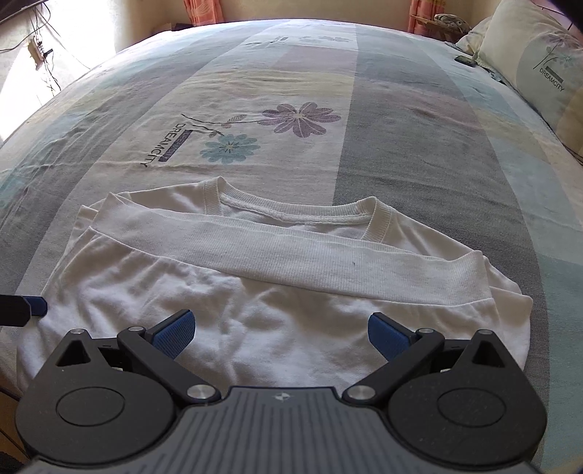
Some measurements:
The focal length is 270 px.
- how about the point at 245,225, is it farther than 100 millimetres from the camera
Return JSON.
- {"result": true}
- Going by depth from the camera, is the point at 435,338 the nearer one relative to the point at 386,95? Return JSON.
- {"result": true}
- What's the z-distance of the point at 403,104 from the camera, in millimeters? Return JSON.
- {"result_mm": 366}
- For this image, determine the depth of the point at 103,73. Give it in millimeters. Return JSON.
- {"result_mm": 702}
